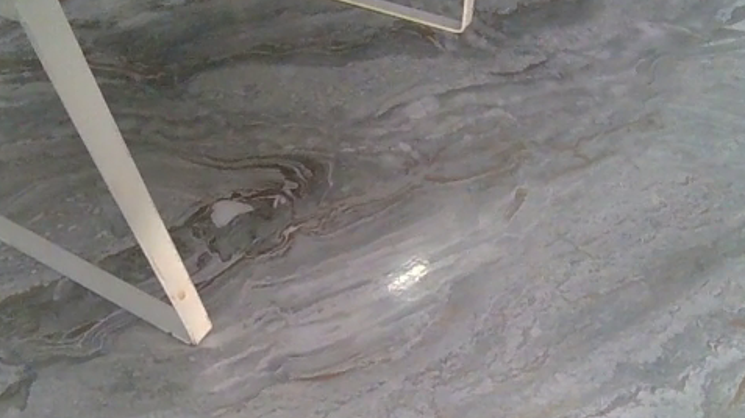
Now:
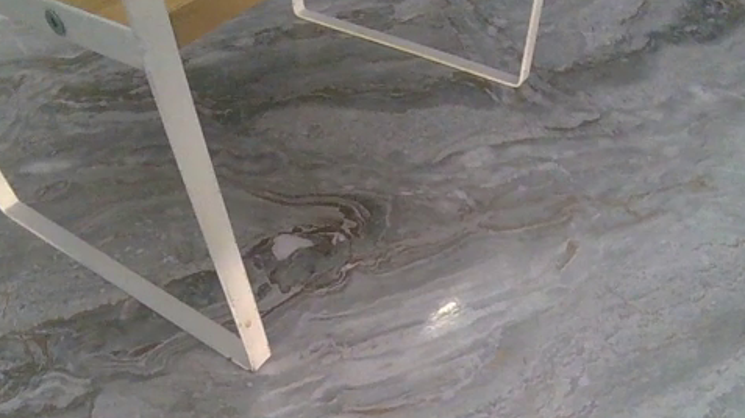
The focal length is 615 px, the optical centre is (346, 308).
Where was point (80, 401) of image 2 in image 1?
[14, 389]
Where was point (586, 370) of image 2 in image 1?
[537, 320]
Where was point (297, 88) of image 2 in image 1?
[232, 46]
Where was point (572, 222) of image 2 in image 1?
[520, 169]
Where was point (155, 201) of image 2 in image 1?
[85, 175]
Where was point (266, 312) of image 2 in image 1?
[206, 283]
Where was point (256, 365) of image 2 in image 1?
[197, 338]
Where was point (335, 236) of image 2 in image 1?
[276, 199]
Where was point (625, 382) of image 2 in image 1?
[577, 330]
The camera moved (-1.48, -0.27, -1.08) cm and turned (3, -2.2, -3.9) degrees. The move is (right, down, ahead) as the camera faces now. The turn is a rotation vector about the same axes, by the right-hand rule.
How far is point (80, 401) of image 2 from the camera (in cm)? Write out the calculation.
Match in image 1: (14, 389)
Lens distortion: small
Corrected for the turn = (14, 389) rotated by (-3, 2.2, 3.9) degrees = (36, 398)
Shift in x = 36 - 80 = -44 px
Pixels from centre = 36 - 346 = -310 px
Depth = (focal length · move right - pixels from centre · move ahead) / shift = (615 · (-1.48) - (-310) · (-1.08)) / (-44) = (-910.2 - 334.8) / (-44) = -1245 / (-44) = 28.3 cm
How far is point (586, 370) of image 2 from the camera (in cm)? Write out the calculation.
Match in image 1: (537, 320)
Lens distortion: small
Corrected for the turn = (537, 320) rotated by (-3, 2.2, 3.9) degrees = (561, 367)
Shift in x = 561 - 586 = -25 px
Pixels from centre = 561 - 346 = 215 px
Depth = (focal length · move right - pixels from centre · move ahead) / shift = (615 · (-1.48) - 215 · (-1.08)) / (-25) = (-910.2 - (-232.2)) / (-25) = -678 / (-25) = 27.1 cm
